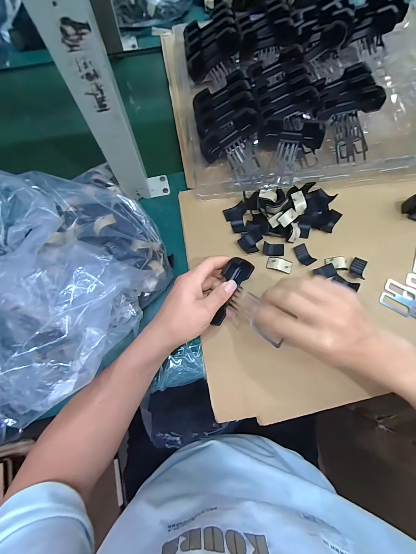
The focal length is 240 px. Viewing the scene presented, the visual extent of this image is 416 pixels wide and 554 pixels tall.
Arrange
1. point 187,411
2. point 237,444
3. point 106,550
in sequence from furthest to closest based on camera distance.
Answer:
point 187,411 > point 237,444 > point 106,550

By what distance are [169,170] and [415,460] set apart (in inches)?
26.55

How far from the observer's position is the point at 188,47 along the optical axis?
1.453 ft

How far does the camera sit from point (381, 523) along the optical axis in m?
0.251

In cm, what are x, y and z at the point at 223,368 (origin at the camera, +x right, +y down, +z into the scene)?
(2.2, 13.2, 35.2)

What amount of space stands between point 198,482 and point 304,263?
0.340 meters

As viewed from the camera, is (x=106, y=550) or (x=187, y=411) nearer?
(x=106, y=550)

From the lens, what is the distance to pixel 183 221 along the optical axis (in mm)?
408

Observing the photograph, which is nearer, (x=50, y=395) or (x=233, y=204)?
(x=50, y=395)

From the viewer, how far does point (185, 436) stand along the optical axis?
0.446 m

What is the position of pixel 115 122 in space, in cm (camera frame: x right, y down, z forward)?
(-10.3, -17.1, 27.0)

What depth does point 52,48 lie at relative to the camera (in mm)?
197

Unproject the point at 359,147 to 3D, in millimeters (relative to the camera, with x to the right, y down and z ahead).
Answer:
(250, -214, 402)

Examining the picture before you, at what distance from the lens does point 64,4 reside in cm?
17.4

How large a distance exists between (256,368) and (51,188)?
1.266 feet

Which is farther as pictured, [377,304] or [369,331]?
[377,304]

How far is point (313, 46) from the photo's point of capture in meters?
0.447

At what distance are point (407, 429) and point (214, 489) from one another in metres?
0.378

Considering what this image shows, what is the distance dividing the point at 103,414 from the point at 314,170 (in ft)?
1.509

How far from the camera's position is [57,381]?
0.763 feet

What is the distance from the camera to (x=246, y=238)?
0.391m

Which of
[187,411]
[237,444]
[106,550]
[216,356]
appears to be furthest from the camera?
[187,411]

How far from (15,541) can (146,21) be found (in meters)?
0.813
